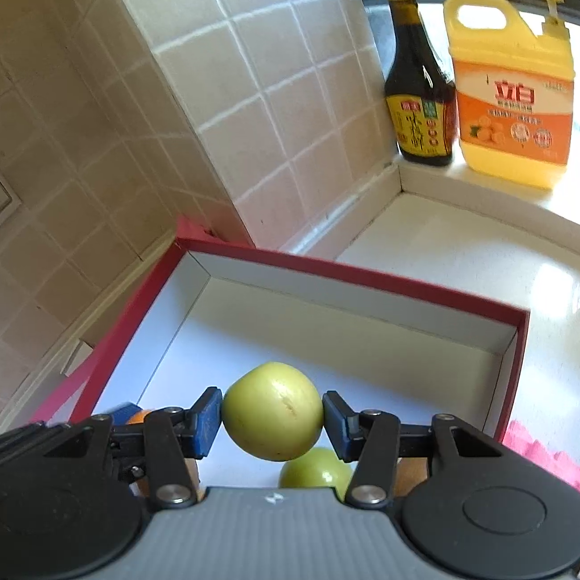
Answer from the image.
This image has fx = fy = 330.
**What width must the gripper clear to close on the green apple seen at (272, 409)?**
Roughly 38 millimeters.

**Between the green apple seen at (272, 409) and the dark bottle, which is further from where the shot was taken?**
The dark bottle.

